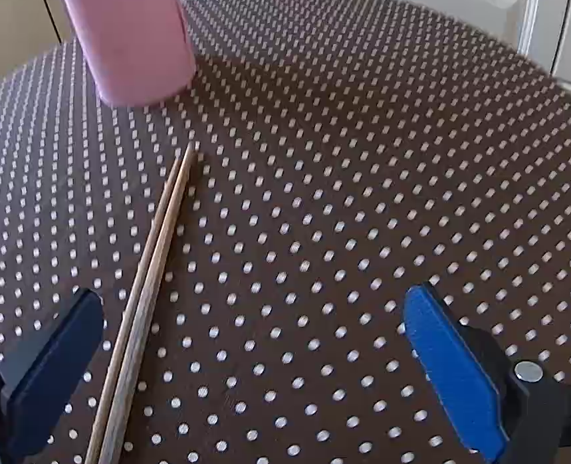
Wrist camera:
| nearer the camera, pixel column 254, row 70 or pixel column 146, row 30 | pixel column 146, row 30 |
| 3D dist pixel column 514, row 326 to pixel column 271, row 260 | 12 centimeters |
| pixel column 382, row 100 distance from lens | 26 centimeters |
| which farther pixel column 195, row 252 vs pixel column 514, row 326 | pixel column 195, row 252 |
| deeper of pixel column 271, row 260 and pixel column 161, row 367 | pixel column 271, row 260 |
| straight-line distance pixel column 195, row 252 to pixel column 161, row 367 | 6 centimeters |
